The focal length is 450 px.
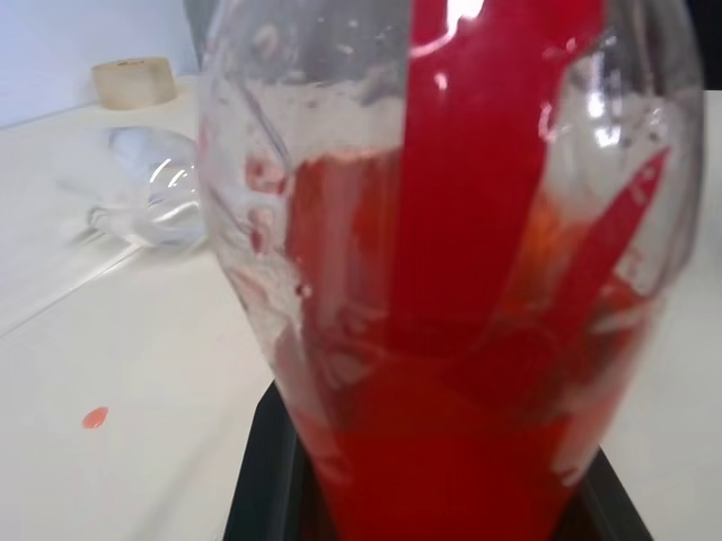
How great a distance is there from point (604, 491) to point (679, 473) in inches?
4.63

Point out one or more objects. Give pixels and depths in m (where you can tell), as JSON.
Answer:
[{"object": "small red drop", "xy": [95, 417], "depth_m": 0.177}, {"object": "red-pink drink", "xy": [474, 339]}, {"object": "wine glass", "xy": [158, 192]}]

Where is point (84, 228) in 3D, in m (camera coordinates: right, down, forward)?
(-0.195, -0.031, 0.310)

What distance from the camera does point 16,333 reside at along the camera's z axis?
226 millimetres

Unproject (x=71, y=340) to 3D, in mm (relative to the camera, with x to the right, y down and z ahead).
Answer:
(-144, 34, 218)

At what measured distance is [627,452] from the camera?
0.511 ft

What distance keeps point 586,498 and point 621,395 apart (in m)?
0.09

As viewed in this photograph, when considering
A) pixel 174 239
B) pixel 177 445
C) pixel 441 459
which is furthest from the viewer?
pixel 174 239

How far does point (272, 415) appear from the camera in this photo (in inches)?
2.63

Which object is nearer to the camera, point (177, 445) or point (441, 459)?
point (441, 459)

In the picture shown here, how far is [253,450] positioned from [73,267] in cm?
26.4

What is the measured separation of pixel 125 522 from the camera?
0.14m

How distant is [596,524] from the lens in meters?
0.06

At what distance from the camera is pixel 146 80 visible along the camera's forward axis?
2.001ft

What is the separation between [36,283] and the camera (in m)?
0.26

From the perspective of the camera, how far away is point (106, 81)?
612mm

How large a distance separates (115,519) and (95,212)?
0.807ft
